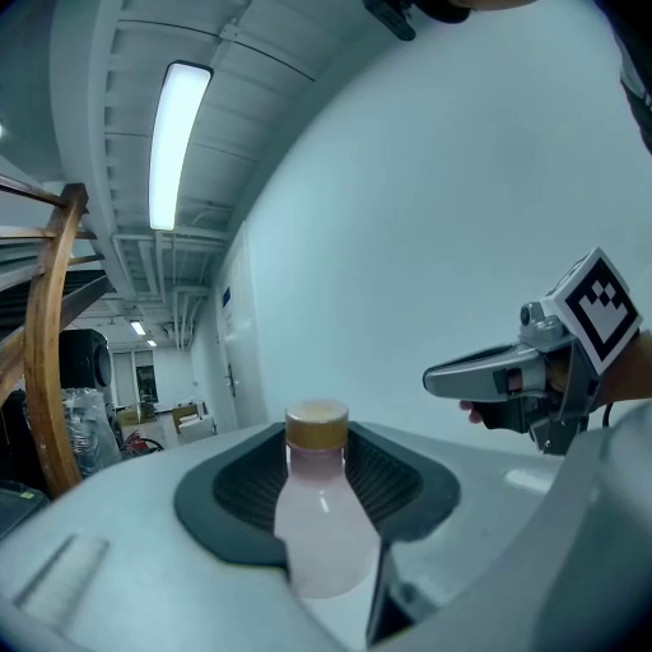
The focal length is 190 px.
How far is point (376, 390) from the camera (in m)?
0.53
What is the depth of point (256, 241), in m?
1.12
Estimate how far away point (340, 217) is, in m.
0.59
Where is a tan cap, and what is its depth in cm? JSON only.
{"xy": [317, 425], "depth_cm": 8.2}
